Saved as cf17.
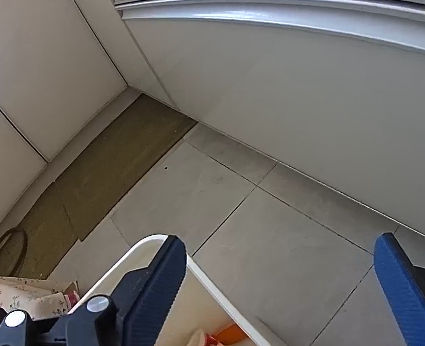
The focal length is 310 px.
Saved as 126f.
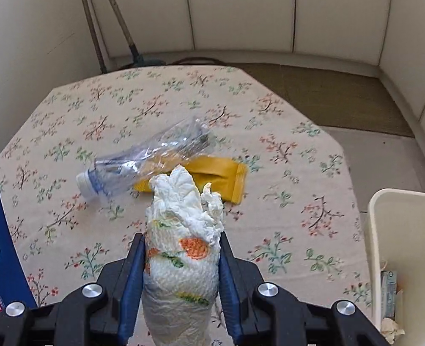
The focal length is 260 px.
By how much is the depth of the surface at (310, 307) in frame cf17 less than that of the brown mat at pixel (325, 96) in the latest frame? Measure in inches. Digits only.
16.6
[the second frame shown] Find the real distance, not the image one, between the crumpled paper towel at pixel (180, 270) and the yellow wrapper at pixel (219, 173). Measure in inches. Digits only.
8.6
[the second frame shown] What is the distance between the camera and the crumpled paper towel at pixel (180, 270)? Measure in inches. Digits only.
3.8
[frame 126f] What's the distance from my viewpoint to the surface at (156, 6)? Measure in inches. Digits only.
33.2
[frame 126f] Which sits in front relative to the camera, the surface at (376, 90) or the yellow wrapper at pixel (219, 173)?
yellow wrapper at pixel (219, 173)
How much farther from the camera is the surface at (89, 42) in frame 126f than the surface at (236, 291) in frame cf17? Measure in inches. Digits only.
12.4
